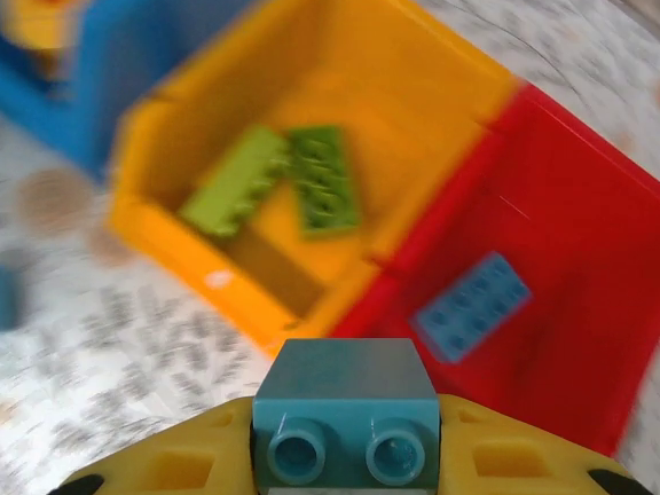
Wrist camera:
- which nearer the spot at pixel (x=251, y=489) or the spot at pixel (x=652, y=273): the spot at pixel (x=251, y=489)
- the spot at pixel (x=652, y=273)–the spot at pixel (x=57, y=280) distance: 30.7 cm
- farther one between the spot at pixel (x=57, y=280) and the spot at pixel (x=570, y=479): the spot at pixel (x=57, y=280)
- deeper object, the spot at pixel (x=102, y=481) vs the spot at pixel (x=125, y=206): the spot at pixel (x=125, y=206)
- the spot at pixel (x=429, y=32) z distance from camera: 22.1 cm
